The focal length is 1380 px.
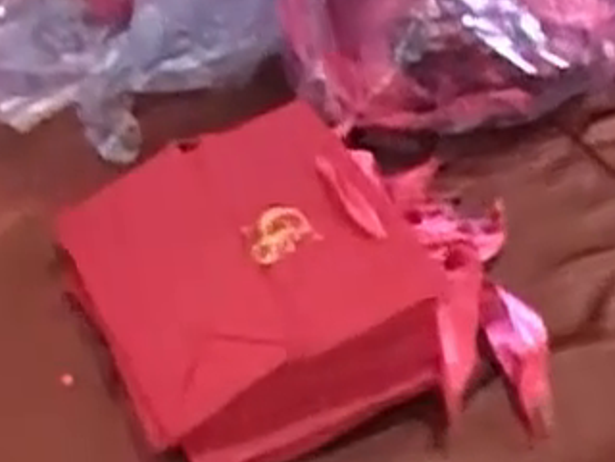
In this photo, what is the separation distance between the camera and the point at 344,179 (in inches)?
25.86

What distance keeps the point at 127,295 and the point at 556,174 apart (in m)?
0.27

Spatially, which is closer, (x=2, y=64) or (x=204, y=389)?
(x=204, y=389)

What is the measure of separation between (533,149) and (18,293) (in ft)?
1.00

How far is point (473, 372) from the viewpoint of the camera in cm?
66.4

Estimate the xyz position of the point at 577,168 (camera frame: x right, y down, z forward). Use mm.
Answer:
(153, -36, 785)

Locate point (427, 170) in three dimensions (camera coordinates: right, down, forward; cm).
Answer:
(6.6, -3.4, 76.3)

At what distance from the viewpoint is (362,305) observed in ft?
2.06

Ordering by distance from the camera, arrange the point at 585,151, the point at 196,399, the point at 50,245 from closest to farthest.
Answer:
the point at 196,399, the point at 50,245, the point at 585,151

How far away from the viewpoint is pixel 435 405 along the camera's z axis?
0.62m

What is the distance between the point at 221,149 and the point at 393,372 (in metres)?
0.14

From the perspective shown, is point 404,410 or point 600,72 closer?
point 404,410

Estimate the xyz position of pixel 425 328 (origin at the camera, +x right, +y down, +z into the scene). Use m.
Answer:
(0.052, 0.042, 0.611)

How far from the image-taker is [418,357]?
2.027 ft

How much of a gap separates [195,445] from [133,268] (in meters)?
0.10

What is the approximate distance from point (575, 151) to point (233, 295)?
0.875 ft

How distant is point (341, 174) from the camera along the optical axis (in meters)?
0.66

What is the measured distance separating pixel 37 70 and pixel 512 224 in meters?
0.27

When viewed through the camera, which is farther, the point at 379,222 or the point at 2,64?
the point at 2,64

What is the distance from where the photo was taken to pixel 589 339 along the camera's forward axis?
69.3 centimetres

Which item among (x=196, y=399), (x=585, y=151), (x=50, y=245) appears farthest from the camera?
(x=585, y=151)

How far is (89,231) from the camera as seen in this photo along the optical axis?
664 millimetres

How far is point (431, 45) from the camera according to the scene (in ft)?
2.45
